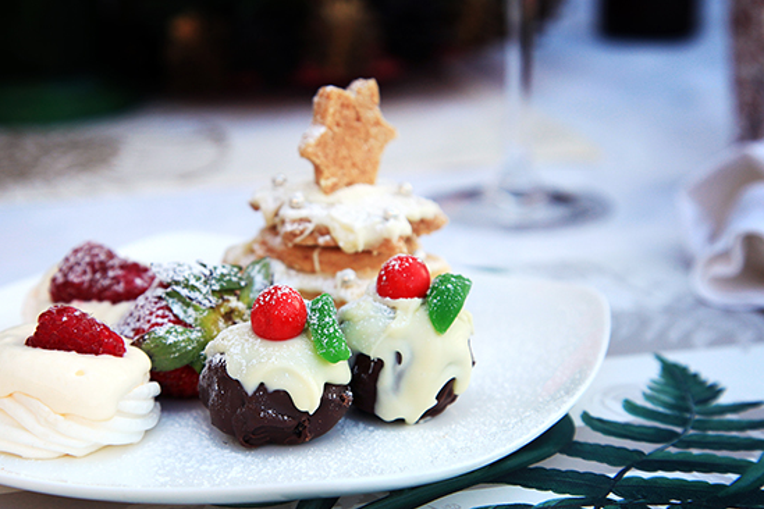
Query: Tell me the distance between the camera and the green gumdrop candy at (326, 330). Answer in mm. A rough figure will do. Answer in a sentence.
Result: It's 395 mm away.
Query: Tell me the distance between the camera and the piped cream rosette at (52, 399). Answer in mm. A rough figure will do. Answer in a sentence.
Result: It's 392 mm away.
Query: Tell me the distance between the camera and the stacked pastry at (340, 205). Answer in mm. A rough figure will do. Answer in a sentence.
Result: It's 458 mm away.
